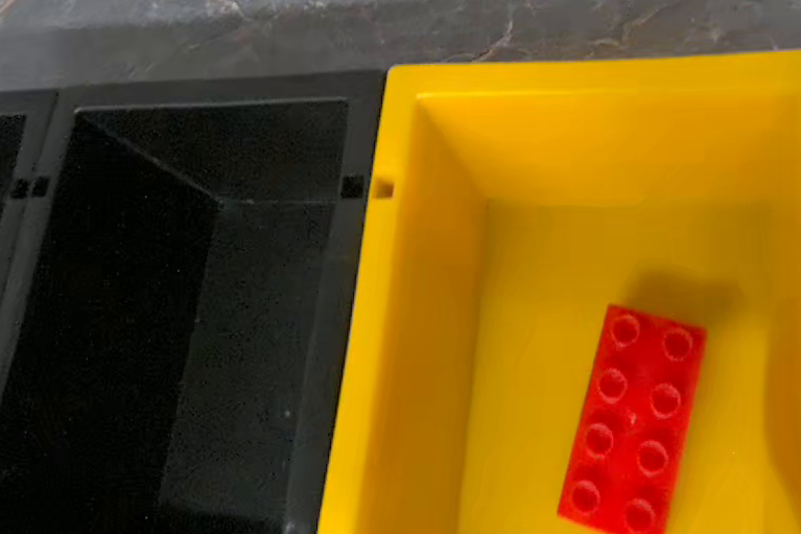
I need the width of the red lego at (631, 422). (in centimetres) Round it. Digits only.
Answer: 3
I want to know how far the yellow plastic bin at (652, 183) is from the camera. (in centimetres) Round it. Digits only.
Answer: 23
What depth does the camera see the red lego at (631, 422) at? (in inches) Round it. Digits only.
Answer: 8
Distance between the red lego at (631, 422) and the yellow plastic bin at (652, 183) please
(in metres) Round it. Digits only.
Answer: 0.07
